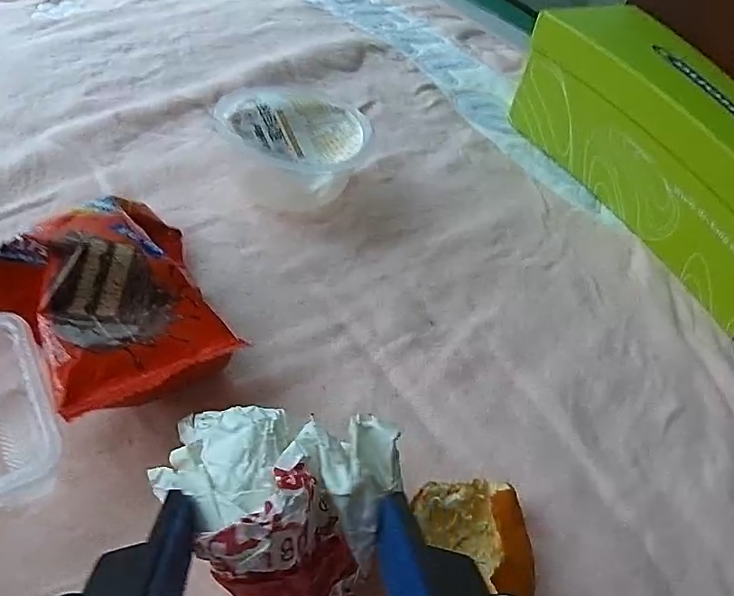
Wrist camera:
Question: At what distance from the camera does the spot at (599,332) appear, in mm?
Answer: 245 millimetres

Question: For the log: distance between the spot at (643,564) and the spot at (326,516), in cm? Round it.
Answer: 14 centimetres

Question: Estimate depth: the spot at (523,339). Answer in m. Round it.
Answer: 0.23 metres

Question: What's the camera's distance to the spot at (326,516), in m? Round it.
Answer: 0.12 metres

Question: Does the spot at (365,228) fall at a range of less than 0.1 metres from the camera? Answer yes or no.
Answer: No

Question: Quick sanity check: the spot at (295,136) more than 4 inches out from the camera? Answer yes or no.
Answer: Yes

